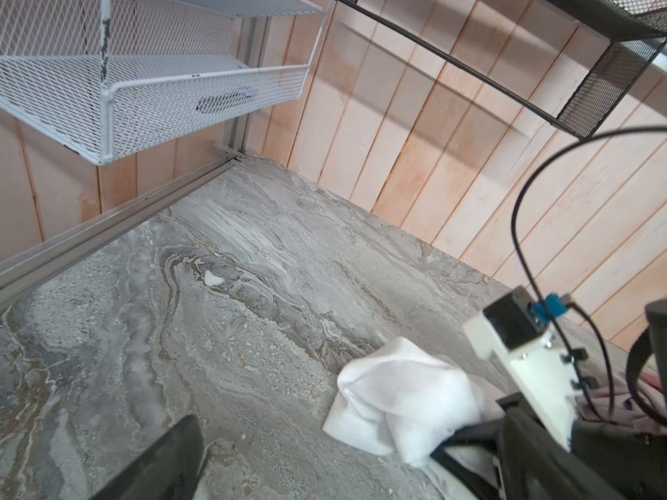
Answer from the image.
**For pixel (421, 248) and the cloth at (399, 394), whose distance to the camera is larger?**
pixel (421, 248)

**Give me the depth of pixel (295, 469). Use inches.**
8.9 in

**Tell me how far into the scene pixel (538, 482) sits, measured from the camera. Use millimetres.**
73 mm

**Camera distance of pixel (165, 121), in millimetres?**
231 mm

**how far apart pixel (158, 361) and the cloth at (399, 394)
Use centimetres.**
19.1 cm

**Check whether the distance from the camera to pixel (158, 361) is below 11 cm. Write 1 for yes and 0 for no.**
0

